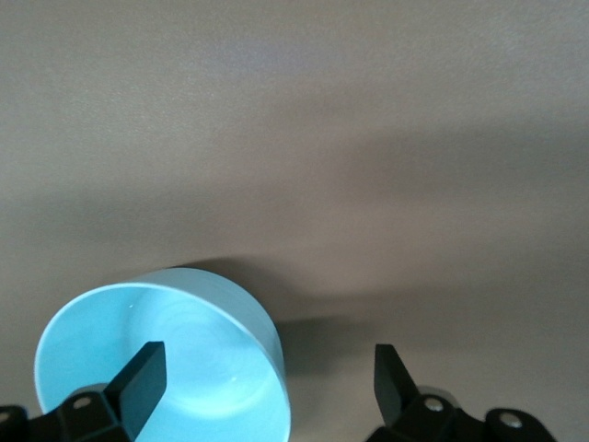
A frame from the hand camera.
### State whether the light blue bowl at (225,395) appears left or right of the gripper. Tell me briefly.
Left!

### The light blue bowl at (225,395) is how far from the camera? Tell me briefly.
Roughly 0.203 m.

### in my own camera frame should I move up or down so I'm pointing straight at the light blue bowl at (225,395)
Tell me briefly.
Move the hand down.

